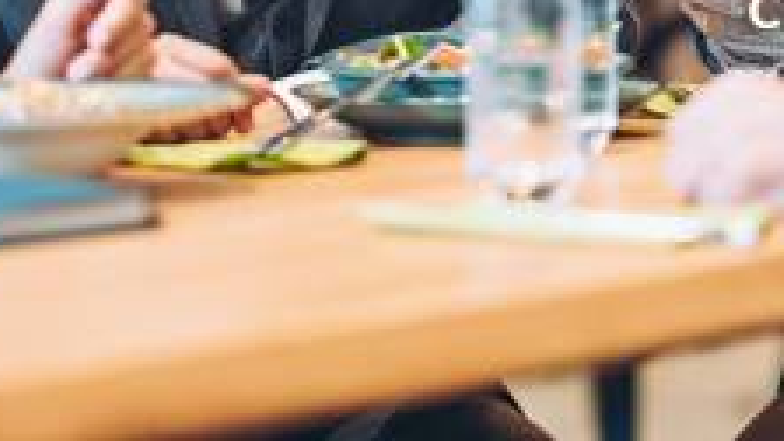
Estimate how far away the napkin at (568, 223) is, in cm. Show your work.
Endpoints: (367, 213), (766, 230)
Real span ≈ 16.9 cm
Apparent span = √((766 - 367)² + (230 - 213)²) = 399 px
Focal length ≈ 8440 px
Depth = focal length × real span / apparent span = 8440 × 16.9 / 399 = 357.5 cm
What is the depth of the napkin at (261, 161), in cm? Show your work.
Endpoints: (125, 158), (366, 153)
Real span ≈ 10.8 cm
Apparent span = √((366 - 125)² + (158 - 153)²) = 241 px
Depth = focal length × real span / apparent span = 8440 × 10.8 / 241 = 378.2 cm
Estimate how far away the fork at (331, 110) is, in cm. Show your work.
Endpoints: (250, 156), (429, 56)
Real span ≈ 9.3 cm
Apparent span = √((429 - 250)² + (156 - 56)²) = 205 px
Depth = focal length × real span / apparent span = 8440 × 9.3 / 205 = 382.9 cm
